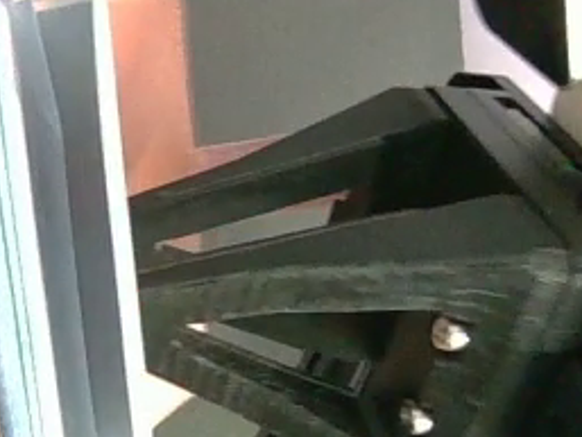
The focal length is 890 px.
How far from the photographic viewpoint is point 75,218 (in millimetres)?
117

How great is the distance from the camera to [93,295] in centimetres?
11.8

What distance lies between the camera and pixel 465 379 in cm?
16.4

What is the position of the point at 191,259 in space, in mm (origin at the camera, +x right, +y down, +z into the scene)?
(-19, 8, 163)

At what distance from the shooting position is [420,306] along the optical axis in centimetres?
15.7

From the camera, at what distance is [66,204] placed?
11.7 centimetres

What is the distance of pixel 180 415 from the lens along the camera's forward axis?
0.240m

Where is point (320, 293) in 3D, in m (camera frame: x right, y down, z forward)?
(0.005, 0.013, 0.156)

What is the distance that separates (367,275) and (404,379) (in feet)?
0.100

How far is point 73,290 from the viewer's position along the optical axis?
0.118 meters

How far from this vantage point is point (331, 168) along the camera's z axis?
7.37 inches

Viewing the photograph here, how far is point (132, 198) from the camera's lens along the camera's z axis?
0.182m

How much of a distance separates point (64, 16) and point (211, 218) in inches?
3.03

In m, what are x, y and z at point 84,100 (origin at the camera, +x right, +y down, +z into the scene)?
(-0.027, -0.015, 0.114)

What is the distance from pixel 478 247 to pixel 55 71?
7.7cm

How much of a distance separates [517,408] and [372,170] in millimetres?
55

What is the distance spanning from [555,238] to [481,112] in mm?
47
